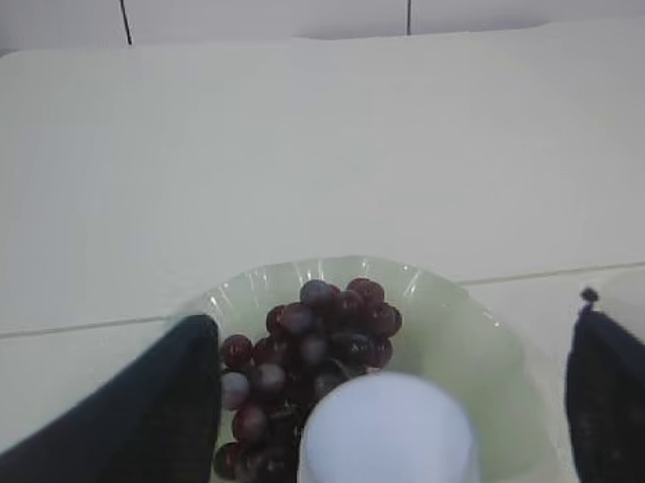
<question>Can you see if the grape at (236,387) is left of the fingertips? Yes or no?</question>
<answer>yes</answer>
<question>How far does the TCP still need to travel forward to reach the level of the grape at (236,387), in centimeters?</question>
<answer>17.8 cm</answer>
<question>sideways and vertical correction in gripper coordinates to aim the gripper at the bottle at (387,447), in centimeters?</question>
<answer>left by 0.1 cm; down by 3.9 cm</answer>
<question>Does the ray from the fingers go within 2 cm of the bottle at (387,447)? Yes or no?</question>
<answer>no</answer>
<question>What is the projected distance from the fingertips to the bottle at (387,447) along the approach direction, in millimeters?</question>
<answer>22 mm</answer>
